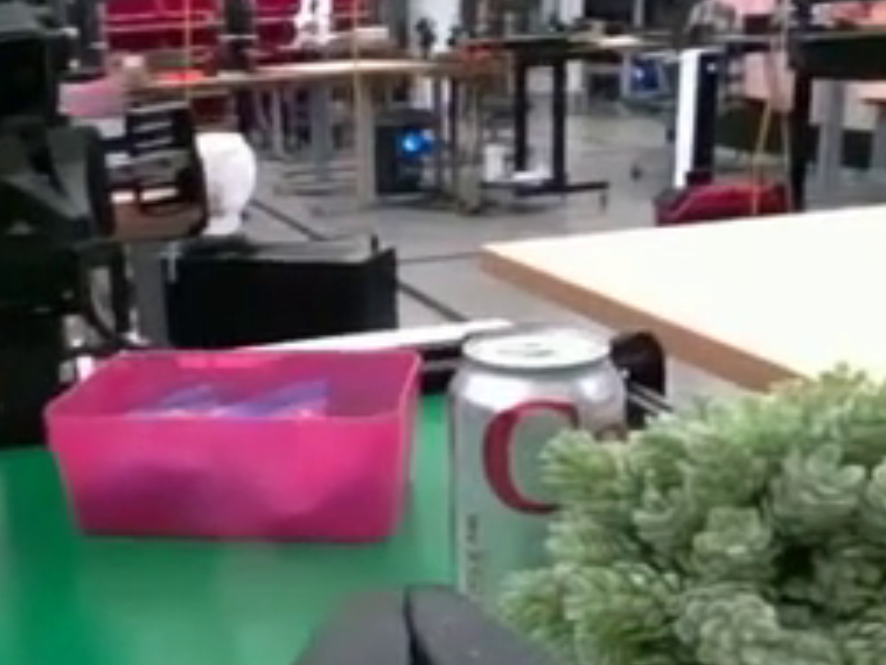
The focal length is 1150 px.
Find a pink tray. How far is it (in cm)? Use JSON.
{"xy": [201, 477], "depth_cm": 58.5}
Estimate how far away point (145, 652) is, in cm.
49.0
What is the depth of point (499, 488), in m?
0.429
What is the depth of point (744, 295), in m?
0.974
